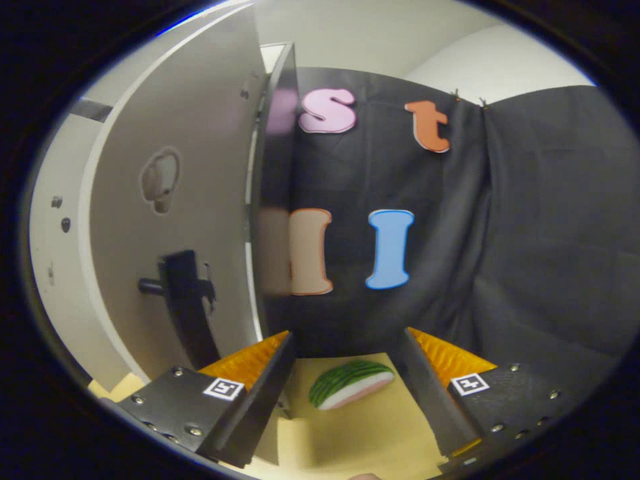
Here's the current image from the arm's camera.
So how far away from us is the surface at (463, 359) in this picture?
Answer: Depth: 79 mm.
What's the z-distance of the surface at (380, 99) from the camera?
Answer: 644 mm.
Give me the depth of the toy watermelon slice at (351, 383).
Answer: 483 mm, roughly.
Let me know the depth of the surface at (369, 256).
Answer: Approximately 717 mm.
